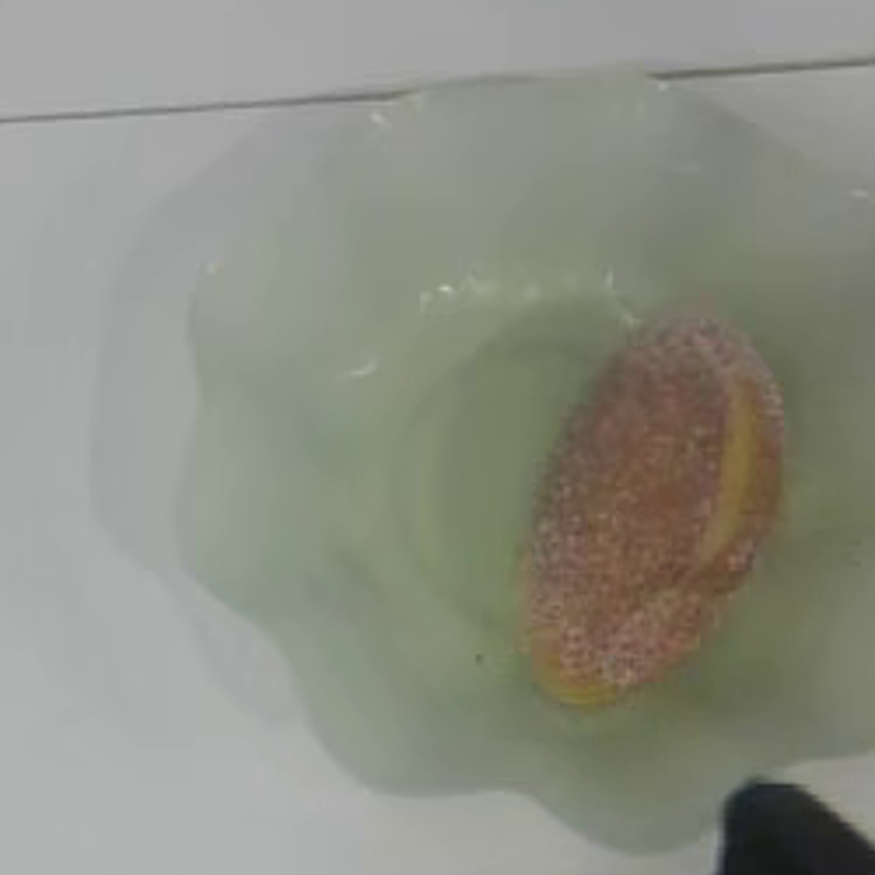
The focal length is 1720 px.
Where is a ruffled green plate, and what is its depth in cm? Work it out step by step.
Pixel: (397, 337)
Edges: (501, 786), (670, 89)
Span in the image = √((670 − 501)² + (786 − 89)²) = 717 px
True span ≈ 20.4 cm
Distance from the camera = focal length × true span ÷ span in the image = 1720 × 20.4 ÷ 717 = 48.9 cm
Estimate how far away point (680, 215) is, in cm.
50.5
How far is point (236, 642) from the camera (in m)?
0.499
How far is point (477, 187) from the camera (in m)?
0.507
